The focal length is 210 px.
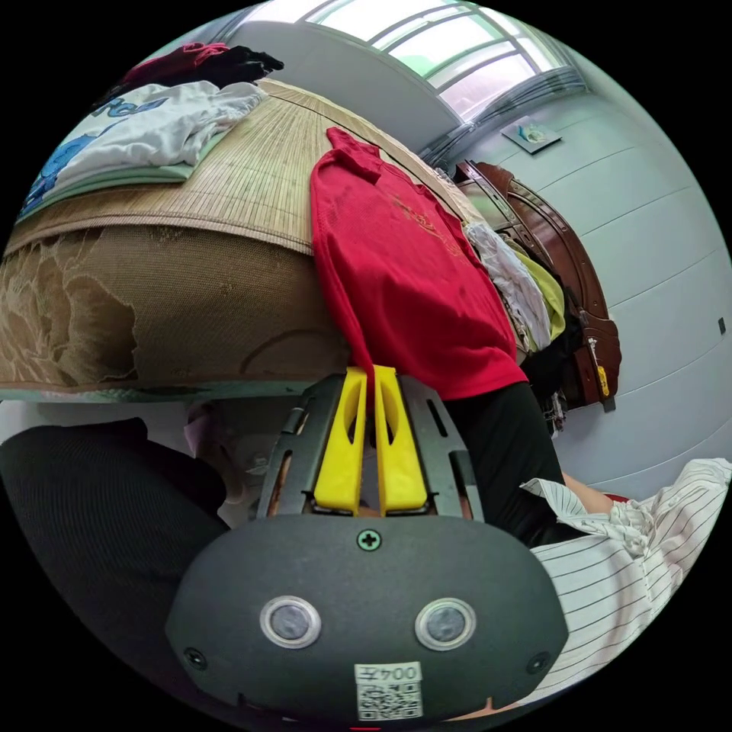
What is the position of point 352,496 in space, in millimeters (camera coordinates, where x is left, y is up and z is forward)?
(5, -39, 62)

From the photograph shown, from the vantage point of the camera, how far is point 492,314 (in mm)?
438

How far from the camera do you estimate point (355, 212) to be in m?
0.220

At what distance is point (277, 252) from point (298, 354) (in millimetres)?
116

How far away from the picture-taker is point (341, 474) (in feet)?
0.224

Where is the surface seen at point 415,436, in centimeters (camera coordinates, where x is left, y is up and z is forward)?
(-1.9, -2.5, 8.1)

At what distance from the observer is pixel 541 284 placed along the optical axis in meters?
0.655

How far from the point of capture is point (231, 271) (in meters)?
0.130

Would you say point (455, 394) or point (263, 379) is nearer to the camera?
point (263, 379)

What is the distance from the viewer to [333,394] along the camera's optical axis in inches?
3.91

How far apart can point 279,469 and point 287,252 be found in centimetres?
15.1

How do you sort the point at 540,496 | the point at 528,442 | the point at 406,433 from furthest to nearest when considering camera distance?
the point at 528,442, the point at 540,496, the point at 406,433

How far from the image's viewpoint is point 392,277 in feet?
0.679

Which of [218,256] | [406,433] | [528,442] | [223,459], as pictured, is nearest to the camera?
[406,433]

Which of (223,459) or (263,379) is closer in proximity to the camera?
(263,379)

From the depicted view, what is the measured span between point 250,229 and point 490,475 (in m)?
0.412

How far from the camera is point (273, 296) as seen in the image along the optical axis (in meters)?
0.162

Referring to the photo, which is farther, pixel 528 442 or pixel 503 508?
pixel 528 442

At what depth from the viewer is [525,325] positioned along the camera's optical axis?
672mm

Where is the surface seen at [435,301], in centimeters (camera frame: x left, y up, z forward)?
(-8.5, 9.0, 25.9)

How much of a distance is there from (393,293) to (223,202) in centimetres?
17.8

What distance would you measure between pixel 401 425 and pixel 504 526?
11.80 inches
